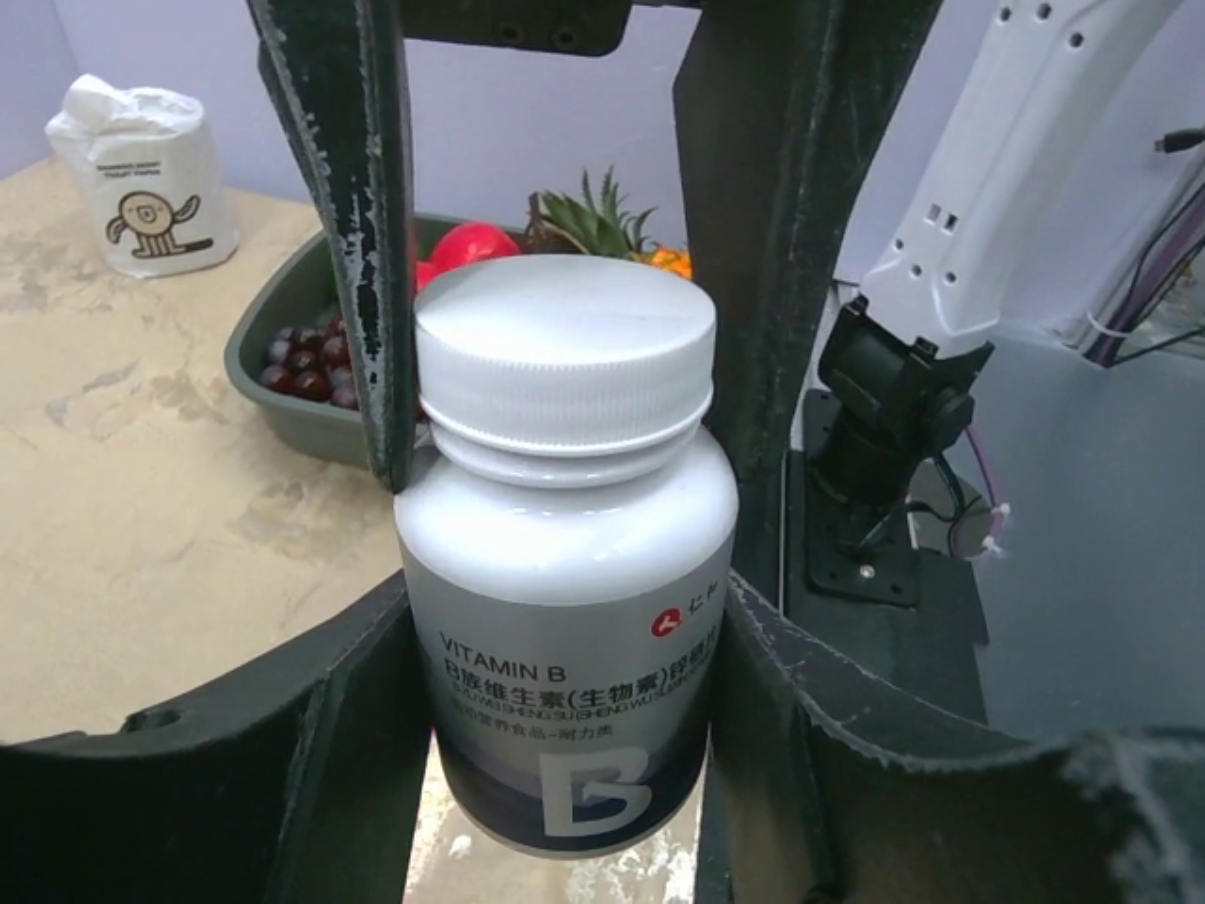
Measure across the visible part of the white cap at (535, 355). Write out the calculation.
Real size ≈ 3.5 cm
Edge pixels: (417, 355), (712, 355)
Apparent size = 712 - 417 = 295 px
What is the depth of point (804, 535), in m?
0.483
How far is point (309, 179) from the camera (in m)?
0.080
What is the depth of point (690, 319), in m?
0.088
